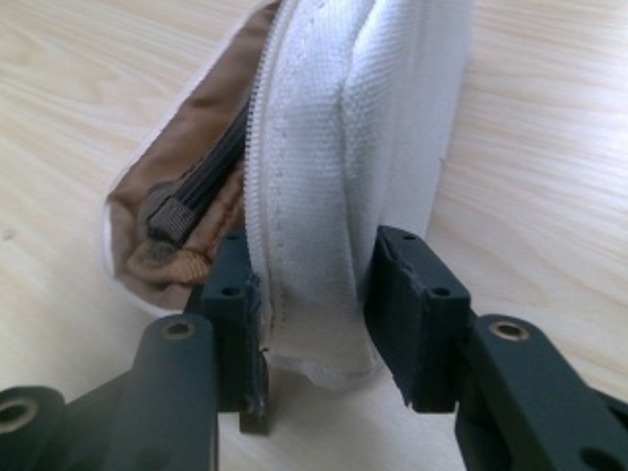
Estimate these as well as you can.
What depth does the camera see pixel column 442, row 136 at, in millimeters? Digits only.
201
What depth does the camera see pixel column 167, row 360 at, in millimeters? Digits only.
61
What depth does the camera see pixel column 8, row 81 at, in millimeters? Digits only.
250
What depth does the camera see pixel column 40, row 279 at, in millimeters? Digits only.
169
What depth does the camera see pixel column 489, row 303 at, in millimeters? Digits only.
163
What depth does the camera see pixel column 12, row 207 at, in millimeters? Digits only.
192
